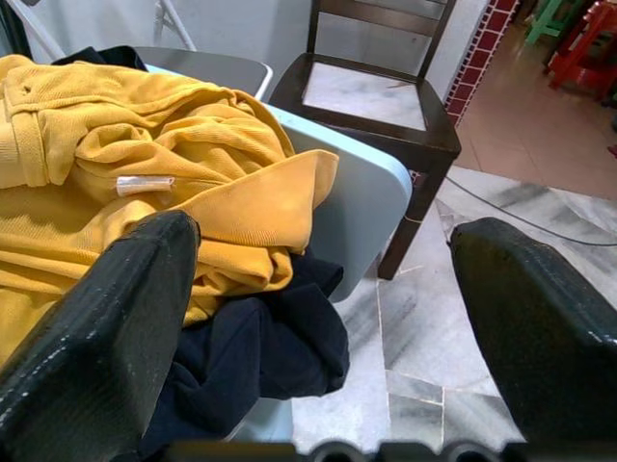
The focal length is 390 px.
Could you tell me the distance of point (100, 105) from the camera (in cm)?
22.7

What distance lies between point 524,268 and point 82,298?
7.6cm

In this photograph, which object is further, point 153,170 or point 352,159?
point 352,159

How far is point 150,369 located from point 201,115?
0.216 m

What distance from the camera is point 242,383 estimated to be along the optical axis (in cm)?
18.7

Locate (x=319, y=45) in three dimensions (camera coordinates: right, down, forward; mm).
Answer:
(35, -549, 1175)

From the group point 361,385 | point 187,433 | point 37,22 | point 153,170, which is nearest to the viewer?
point 187,433

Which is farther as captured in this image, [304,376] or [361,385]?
[361,385]

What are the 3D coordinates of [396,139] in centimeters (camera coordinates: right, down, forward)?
(18.3, -18.4, 80.9)

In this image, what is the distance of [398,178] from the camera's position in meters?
0.329

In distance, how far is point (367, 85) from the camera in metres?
0.994

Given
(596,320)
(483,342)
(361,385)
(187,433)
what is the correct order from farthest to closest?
(361,385), (187,433), (483,342), (596,320)

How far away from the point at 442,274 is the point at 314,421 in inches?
22.80

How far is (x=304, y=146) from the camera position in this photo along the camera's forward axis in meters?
0.343

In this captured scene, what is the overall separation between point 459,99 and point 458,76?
0.073 m

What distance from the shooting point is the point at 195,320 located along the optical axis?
21.4cm

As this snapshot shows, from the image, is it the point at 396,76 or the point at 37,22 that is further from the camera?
the point at 396,76

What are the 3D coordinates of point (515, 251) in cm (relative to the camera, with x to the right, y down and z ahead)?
(4.0, 0.4, 7.6)

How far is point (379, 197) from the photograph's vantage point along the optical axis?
1.116ft

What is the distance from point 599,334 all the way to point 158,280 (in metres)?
0.073

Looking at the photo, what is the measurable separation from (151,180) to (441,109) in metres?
0.881

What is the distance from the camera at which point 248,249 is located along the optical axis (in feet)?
0.730

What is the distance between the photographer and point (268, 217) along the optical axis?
0.234m
